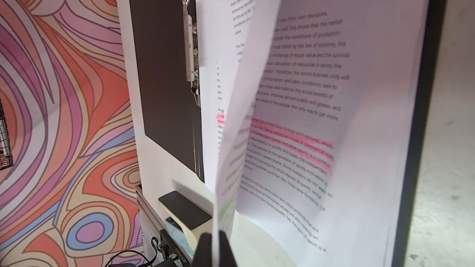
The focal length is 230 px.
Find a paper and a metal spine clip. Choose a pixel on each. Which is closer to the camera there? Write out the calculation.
Paper: at (314, 151), depth ~ 18.3 cm
Metal spine clip: at (189, 26), depth ~ 28.0 cm
Depths: 18.3 < 28.0
Answer: paper
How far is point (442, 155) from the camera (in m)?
0.121
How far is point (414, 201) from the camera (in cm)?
13.5
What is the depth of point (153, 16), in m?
0.400
